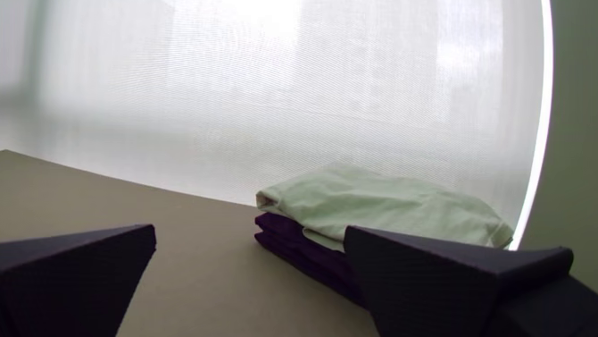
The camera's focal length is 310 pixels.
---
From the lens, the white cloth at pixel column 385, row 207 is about 33.7 centimetres away.
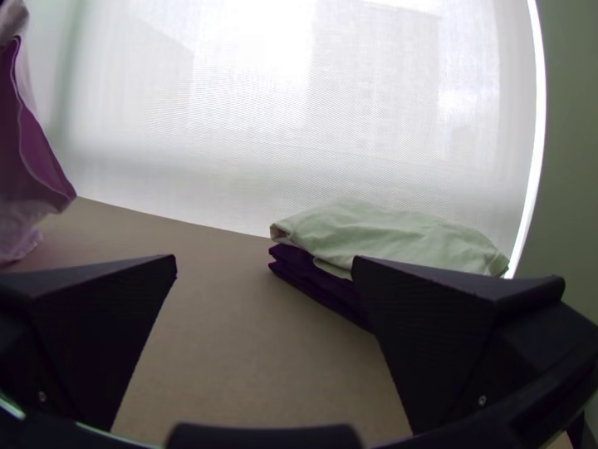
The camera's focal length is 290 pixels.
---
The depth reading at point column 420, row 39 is 50.0 centimetres.
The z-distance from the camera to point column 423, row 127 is 56.0 centimetres.
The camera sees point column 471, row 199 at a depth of 59.5 centimetres.
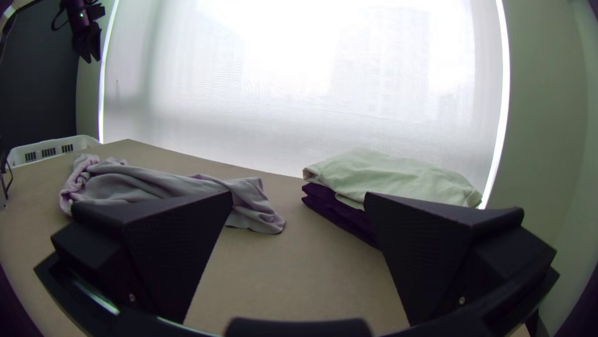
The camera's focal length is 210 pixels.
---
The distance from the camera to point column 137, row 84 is 74.3 centimetres.
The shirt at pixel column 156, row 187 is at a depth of 30.7 centimetres.
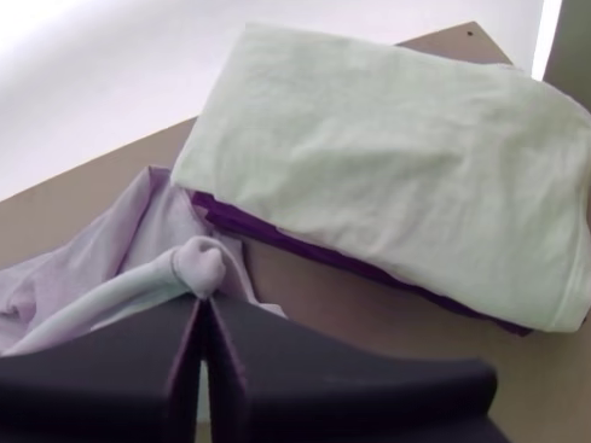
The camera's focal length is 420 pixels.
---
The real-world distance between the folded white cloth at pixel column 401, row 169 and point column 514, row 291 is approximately 10.2 centimetres.
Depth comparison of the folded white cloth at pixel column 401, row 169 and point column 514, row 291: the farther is the folded white cloth at pixel column 401, row 169.
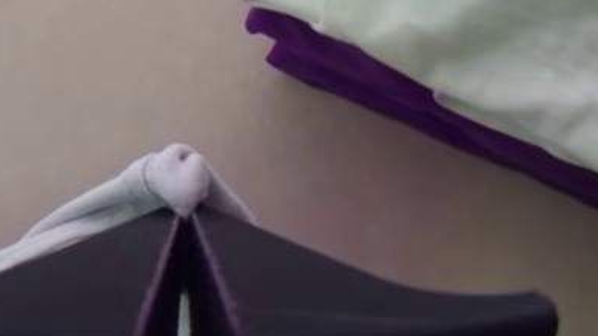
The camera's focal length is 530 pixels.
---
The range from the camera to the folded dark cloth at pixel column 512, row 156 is 22.0 centimetres.
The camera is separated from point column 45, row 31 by 30.9 centimetres.
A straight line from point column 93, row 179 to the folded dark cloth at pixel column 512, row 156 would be 21.5 centimetres long.
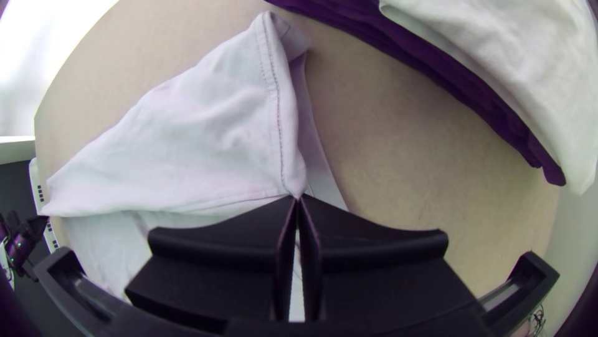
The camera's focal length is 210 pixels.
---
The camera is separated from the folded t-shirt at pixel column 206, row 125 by 11.9 centimetres.
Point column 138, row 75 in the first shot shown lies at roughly 60.1 centimetres from the camera.
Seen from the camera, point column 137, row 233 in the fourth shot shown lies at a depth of 38.7 centimetres.
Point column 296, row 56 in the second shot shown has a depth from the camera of 53.7 centimetres.
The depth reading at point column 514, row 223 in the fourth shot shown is 21.7 centimetres.
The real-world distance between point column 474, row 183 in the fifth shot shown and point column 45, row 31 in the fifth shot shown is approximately 27.4 centimetres.
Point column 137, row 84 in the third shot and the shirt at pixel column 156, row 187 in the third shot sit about 74.3 centimetres from each other.
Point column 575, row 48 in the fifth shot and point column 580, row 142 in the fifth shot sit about 3.2 centimetres from each other.
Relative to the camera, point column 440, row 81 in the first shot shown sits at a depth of 58.0 centimetres.
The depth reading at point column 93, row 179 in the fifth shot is 27.8 centimetres.
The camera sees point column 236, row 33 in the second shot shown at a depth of 52.8 centimetres.
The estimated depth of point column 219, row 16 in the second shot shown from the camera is 51.5 centimetres.
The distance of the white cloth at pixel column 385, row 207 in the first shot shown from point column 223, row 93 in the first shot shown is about 41.6 centimetres.
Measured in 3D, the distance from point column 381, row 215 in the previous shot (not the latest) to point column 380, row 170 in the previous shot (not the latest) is 2.1 centimetres.
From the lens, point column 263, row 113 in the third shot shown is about 64.3 centimetres away.
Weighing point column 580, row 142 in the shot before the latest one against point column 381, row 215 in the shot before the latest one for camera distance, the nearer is point column 580, row 142 in the shot before the latest one.
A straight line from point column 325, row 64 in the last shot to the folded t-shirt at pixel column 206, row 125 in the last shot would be 9.4 centimetres long.
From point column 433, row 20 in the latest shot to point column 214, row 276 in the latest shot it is 12.6 centimetres.
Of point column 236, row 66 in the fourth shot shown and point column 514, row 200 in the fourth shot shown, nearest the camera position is point column 514, row 200 in the fourth shot shown.
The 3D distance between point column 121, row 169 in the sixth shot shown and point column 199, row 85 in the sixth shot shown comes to 11.4 centimetres.
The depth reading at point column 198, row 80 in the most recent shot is 12.4 centimetres.
